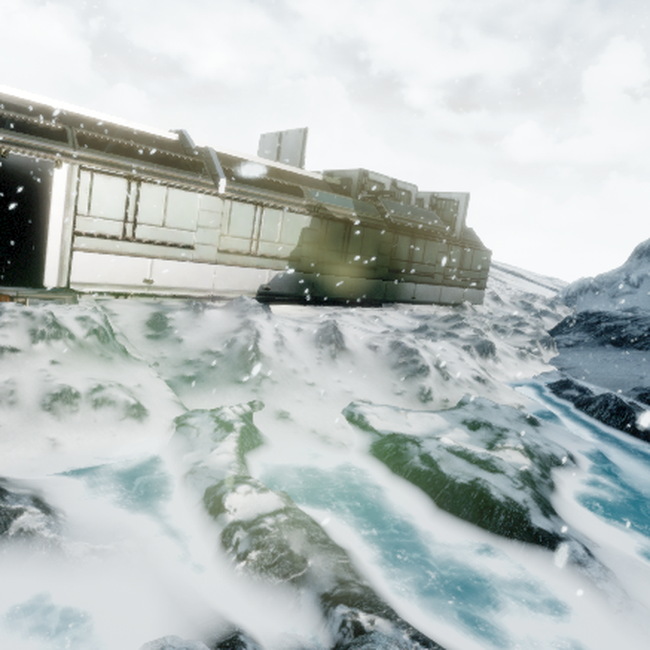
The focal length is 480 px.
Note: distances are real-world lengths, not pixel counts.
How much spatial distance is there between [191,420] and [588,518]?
5.27 metres

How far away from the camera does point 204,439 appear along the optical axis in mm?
6265

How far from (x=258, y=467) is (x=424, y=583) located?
7.71 ft

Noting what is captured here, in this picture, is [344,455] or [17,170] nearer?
[344,455]

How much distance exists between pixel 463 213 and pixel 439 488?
55.2 ft

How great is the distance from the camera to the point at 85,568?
13.0 ft

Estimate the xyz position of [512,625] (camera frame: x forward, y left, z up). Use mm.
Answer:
(4513, -1618, -2609)

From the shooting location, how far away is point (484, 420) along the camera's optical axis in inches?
333

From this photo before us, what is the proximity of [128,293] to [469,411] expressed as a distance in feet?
25.9

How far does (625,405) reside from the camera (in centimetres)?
1049

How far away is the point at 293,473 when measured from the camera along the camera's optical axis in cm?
638

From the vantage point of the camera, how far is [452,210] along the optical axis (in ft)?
69.1

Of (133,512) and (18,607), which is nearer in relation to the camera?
(18,607)

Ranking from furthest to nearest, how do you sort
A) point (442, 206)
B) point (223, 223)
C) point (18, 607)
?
point (442, 206) → point (223, 223) → point (18, 607)

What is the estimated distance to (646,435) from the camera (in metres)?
9.82

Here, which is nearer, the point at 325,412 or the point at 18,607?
the point at 18,607

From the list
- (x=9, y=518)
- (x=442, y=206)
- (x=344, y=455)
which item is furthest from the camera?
(x=442, y=206)

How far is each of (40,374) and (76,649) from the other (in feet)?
12.7

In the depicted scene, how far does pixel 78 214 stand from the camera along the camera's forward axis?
32.3 ft

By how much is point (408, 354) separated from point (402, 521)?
5.18 m

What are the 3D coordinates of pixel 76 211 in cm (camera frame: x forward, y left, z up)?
(981, 540, 246)

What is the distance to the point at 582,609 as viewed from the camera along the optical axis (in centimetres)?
476

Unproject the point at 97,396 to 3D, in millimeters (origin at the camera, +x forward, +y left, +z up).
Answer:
(6254, 3060, -942)
